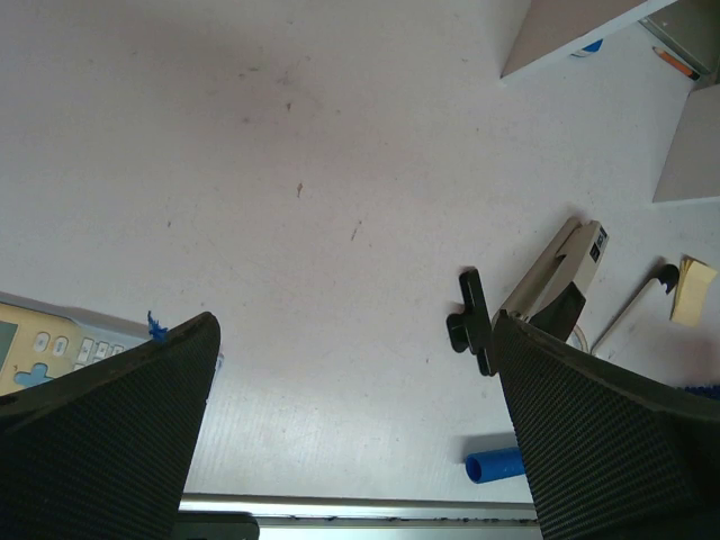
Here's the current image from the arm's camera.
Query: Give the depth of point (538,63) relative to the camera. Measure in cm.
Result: Looks like 37.4 cm.
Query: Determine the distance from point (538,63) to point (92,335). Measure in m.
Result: It comes to 0.400 m.
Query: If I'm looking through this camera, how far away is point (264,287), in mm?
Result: Point (264,287) sits about 332 mm away.
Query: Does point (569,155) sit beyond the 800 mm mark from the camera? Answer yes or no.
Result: no
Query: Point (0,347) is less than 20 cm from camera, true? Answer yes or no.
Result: no
